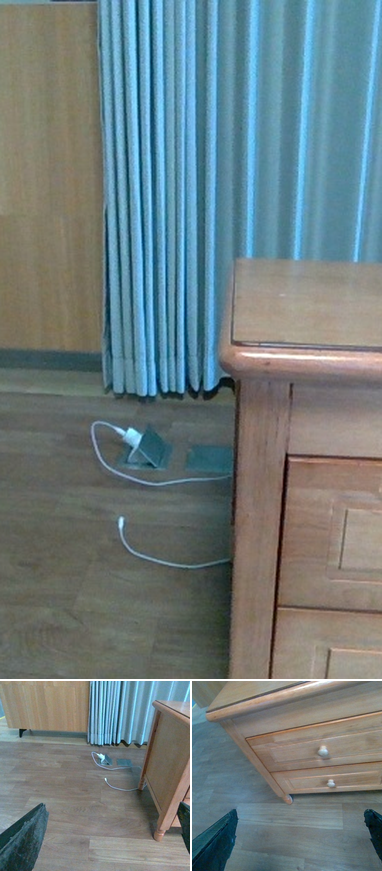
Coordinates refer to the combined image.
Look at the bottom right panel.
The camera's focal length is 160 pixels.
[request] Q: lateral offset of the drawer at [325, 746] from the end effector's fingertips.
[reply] 8.9 cm to the right.
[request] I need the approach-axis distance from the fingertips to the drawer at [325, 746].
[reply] About 30.1 cm, forward only.
